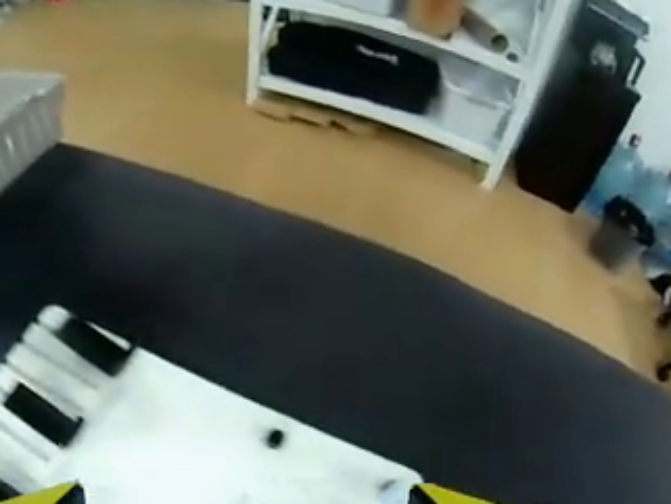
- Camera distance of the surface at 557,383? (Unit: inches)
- approximately 13.2 in
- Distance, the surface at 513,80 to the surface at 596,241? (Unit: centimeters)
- approximately 74.8 cm
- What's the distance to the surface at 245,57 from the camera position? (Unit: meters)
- approximately 2.278 m
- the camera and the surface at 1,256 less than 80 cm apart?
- yes
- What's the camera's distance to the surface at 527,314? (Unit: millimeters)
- approximately 378 mm
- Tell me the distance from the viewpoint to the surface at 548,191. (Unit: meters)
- approximately 1.816 m
